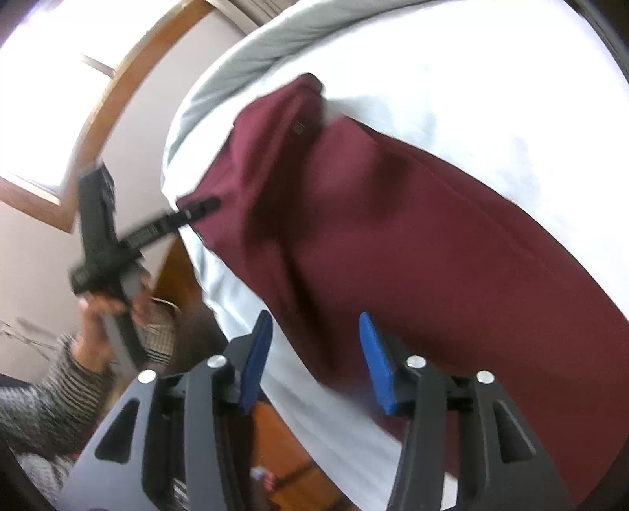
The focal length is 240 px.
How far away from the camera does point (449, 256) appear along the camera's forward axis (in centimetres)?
16.8

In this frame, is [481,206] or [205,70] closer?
[481,206]

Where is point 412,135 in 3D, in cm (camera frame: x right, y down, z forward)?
(11.2, -14.0, 23.0)

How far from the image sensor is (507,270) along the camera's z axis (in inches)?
5.51

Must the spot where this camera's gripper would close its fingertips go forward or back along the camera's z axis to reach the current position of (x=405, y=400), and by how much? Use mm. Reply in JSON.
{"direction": "back", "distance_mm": 63}

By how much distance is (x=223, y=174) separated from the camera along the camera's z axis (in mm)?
389

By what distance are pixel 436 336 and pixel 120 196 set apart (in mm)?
1466

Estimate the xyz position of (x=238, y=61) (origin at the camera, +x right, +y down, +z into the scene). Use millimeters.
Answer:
(-199, -524, 452)

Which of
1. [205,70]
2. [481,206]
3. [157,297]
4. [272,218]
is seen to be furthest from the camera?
[157,297]

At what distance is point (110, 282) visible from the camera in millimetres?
211

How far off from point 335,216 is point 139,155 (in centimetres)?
128.5

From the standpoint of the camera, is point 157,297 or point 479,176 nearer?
point 479,176

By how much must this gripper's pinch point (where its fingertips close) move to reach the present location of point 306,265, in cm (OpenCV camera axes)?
(-0.8, -3.1, 10.4)

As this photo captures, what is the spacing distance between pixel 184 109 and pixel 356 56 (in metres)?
0.53

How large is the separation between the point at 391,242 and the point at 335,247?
5.2cm

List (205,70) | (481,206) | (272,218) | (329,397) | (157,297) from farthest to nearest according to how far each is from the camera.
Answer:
(157,297)
(205,70)
(272,218)
(329,397)
(481,206)

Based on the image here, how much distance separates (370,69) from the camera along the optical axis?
30.1 cm

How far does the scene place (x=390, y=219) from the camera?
0.20 meters

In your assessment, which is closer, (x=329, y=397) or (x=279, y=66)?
(x=329, y=397)

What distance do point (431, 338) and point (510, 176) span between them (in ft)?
0.55

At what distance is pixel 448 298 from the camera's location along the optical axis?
6.30 inches

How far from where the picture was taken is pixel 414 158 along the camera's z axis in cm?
20.3

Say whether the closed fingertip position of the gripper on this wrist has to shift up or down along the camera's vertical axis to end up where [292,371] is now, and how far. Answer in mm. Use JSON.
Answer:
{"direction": "down", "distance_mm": 84}

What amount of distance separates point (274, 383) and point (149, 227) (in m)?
0.22

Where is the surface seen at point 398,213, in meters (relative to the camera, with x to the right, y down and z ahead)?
(0.073, -0.040, 0.198)

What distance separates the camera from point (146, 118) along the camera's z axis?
2.819 ft

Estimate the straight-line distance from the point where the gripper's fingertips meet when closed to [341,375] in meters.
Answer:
0.10
